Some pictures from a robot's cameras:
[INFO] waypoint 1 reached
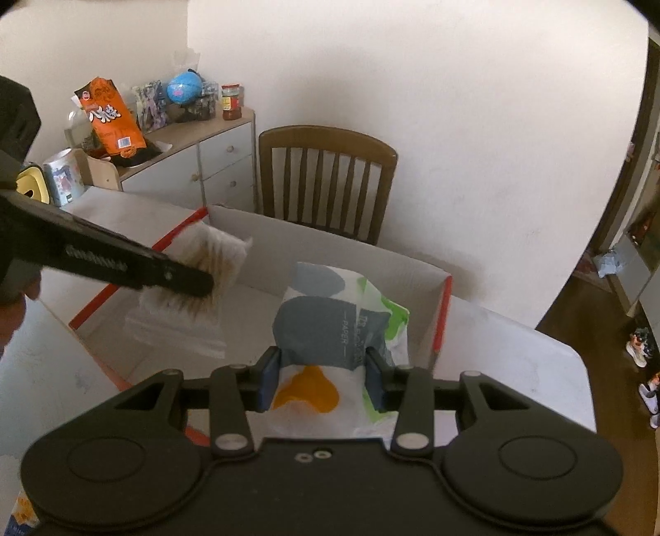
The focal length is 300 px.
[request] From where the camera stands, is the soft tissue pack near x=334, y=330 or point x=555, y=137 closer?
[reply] the soft tissue pack near x=334, y=330
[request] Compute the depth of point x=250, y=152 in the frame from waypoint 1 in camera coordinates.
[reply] 109.2 cm
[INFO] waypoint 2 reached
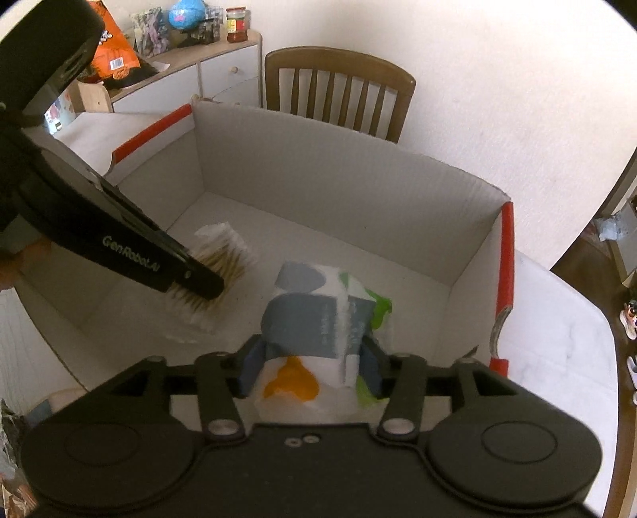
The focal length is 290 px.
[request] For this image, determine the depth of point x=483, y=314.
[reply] 14.6 cm
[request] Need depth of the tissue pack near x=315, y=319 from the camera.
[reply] 14.5 cm
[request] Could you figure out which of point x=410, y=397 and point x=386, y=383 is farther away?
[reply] point x=386, y=383
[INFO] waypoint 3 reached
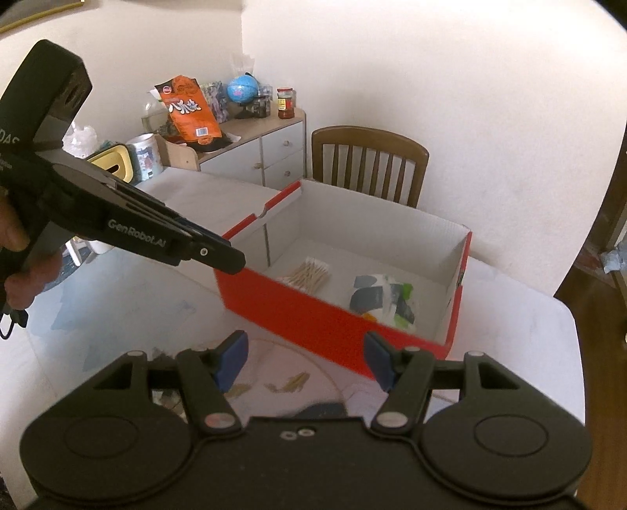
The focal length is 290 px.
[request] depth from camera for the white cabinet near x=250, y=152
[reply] 96.2 cm
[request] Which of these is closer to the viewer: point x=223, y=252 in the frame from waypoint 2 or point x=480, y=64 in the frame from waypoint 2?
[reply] point x=223, y=252 in the frame from waypoint 2
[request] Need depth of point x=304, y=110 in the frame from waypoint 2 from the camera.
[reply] 88.7 cm
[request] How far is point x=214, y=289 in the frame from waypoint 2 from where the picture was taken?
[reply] 18.4 cm
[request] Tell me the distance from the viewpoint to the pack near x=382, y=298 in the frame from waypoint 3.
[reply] 35.3 cm
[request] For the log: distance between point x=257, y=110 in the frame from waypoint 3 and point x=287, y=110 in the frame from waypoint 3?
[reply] 15.5 cm
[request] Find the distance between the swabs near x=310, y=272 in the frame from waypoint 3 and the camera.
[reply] 42.6 cm
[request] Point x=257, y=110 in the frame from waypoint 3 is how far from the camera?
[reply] 117.1 cm
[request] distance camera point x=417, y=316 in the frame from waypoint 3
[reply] 38.8 cm
